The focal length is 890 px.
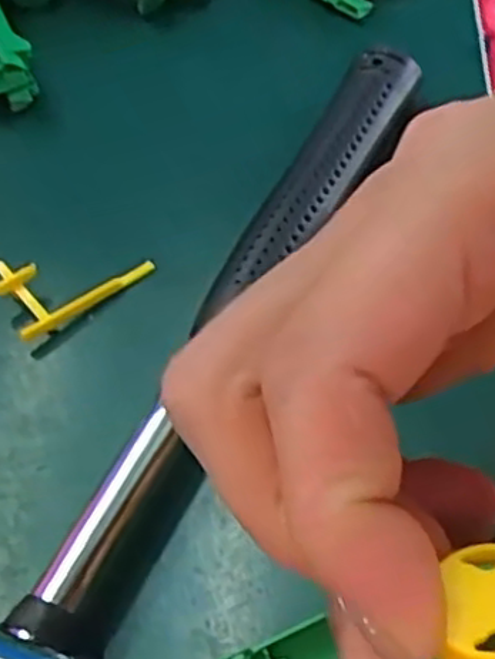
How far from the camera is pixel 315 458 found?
11.5cm

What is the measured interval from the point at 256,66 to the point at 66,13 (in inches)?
2.96

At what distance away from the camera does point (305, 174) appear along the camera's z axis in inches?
10.73

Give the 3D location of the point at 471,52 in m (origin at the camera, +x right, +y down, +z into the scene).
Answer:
(0.081, -0.098, 0.331)

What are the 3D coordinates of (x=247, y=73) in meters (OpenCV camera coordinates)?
(0.001, -0.091, 0.346)

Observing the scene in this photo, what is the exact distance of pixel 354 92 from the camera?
295mm

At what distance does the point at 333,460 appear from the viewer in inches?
4.49

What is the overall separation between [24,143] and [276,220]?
113 millimetres

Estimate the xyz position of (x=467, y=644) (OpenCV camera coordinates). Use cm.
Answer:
(2.9, 4.1, 11.2)

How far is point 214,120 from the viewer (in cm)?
34.1

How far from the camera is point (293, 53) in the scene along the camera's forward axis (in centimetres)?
34.6

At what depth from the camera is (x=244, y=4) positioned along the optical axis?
363mm

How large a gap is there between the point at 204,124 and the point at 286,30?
0.050 metres

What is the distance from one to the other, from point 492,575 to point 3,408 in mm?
168

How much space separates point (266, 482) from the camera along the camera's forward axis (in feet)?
0.422

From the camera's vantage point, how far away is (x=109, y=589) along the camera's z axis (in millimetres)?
205

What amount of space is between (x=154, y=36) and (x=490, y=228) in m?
0.257

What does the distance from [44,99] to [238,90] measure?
68mm
